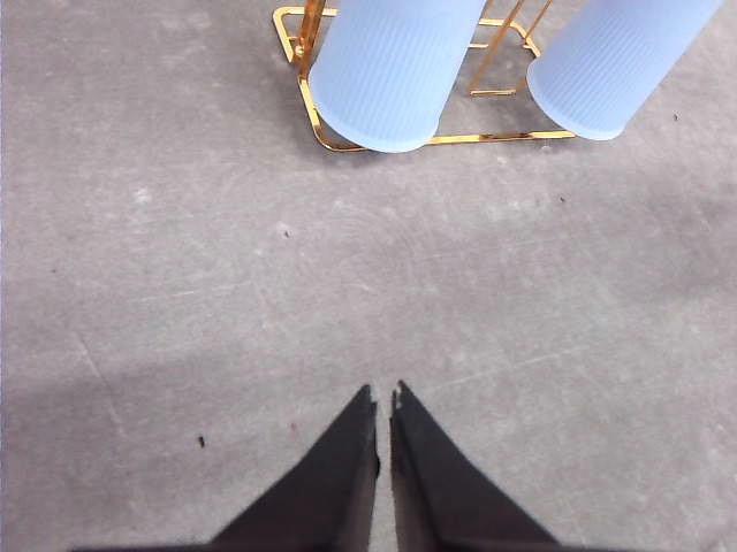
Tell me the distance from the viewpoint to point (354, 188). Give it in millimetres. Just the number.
341
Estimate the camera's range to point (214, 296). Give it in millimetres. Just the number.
278
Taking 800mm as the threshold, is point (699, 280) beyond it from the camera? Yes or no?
no
